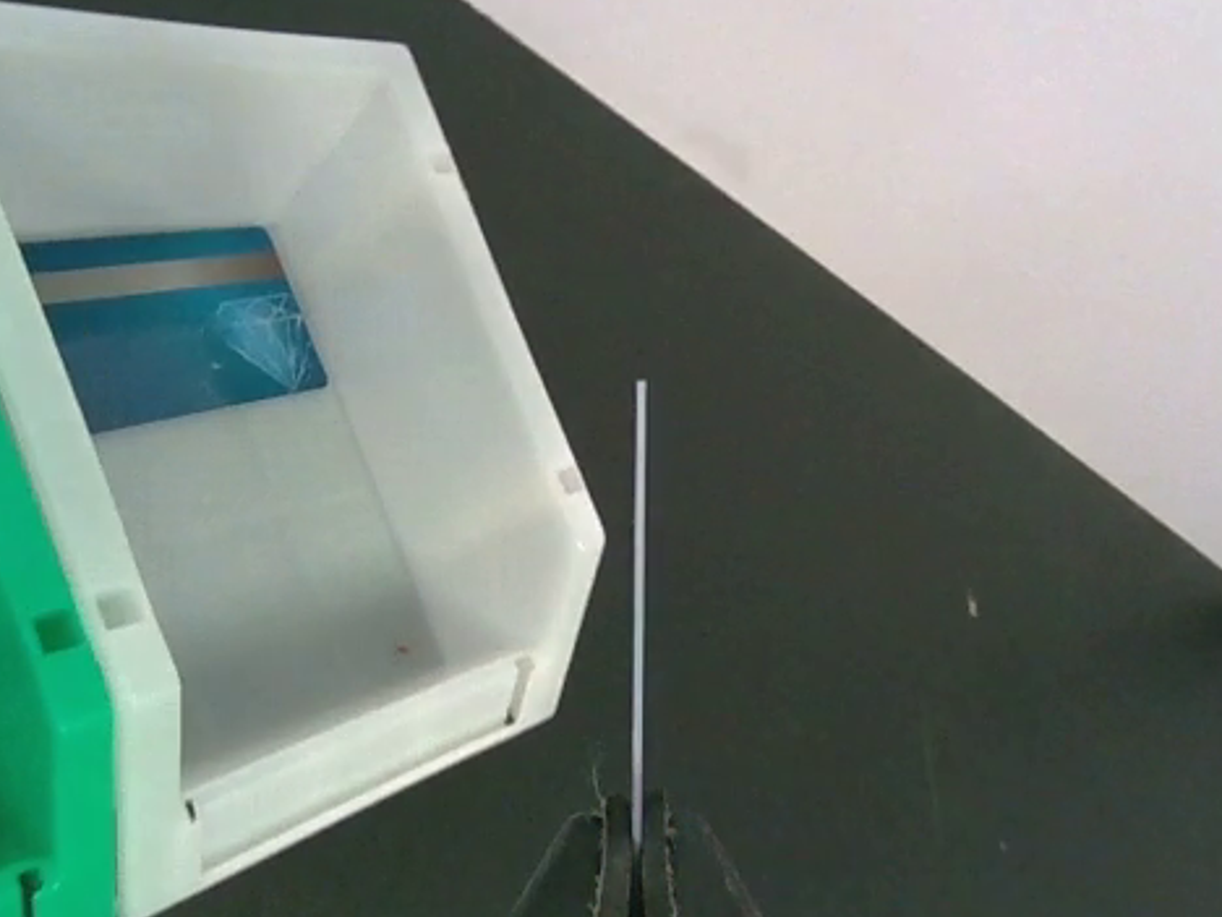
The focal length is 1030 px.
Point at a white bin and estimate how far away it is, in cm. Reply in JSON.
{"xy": [332, 583], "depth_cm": 29.2}
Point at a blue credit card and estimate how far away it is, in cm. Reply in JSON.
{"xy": [184, 322], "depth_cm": 28.5}
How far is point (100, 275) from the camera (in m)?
0.274
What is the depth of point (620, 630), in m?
0.358
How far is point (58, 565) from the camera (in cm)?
17.9
